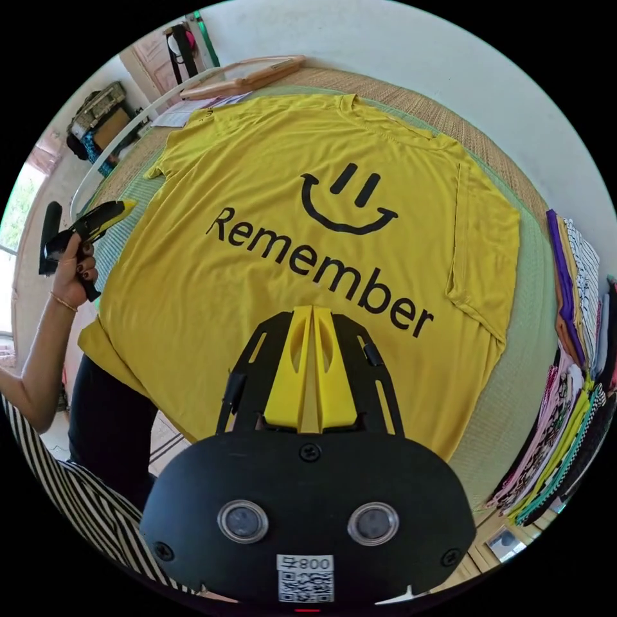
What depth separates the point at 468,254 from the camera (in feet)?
0.529

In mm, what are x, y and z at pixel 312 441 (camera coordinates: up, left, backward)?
(-39, 0, -48)

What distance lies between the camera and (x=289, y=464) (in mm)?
42

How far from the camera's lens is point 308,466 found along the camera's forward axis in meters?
0.042

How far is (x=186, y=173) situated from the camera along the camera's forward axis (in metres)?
0.187

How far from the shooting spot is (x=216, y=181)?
0.185 metres

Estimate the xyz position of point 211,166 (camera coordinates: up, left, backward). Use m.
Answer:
(0.213, 0.145, -0.183)

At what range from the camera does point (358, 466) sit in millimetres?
41

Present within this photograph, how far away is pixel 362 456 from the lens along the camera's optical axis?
44 mm

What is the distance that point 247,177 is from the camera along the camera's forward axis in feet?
0.599

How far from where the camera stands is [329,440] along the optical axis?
48 mm
